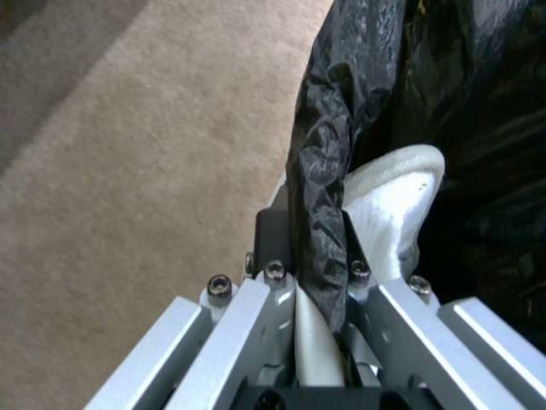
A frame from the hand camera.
What distance separates the surface at 112,390 from the camera?
=> 61 mm
Need depth of the surface at 174,241 from the camera.
=> 416 mm
What's the distance to the surface at 268,126 from the camera position?
=> 536 mm
For this image, determine the depth of the surface at 380,184.
=> 140 mm
Compared with the surface at 256,118, is the surface at 99,364 farther from the camera? (yes/no)
=> no
Is distance camera to the surface at 169,75 smaller than 200 mm? (yes/no)
=> no
Measure the straight-line distance from the surface at 380,184 to the surface at 268,126.
=> 414 mm
